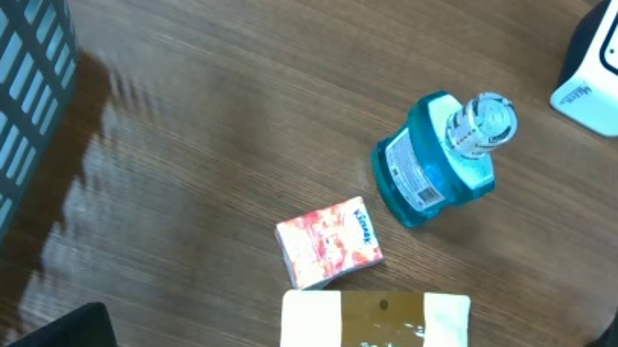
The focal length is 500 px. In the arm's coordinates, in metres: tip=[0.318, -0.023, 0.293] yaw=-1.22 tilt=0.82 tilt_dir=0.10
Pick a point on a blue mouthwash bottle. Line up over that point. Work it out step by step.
Blue mouthwash bottle: pixel (433, 160)
Spot straight below the gripper: (257, 323)
Gap right in the image ≈ 0.096 m
Gap up in the image ≈ 0.102 m
Image right, in the arm's axes = (cos(yaw), sin(yaw)) = (cos(-1.22), sin(-1.22)) = (0.344, -0.939)
Image up, in the arm's axes = (-sin(yaw), cos(yaw)) = (0.939, 0.344)
Move = gap right · image right + gap up · image up = 0.096 · (0.344, -0.939) + 0.102 · (0.939, 0.344) = (0.129, -0.055) m
New position = tip + move = (0.318, -0.023) + (0.129, -0.055) = (0.447, -0.078) m
Distance to move = √(0.129² + (-0.055)²) = 0.140 m
Already lined up (within 0.02 m)? 0.140 ≥ 0.02, so no
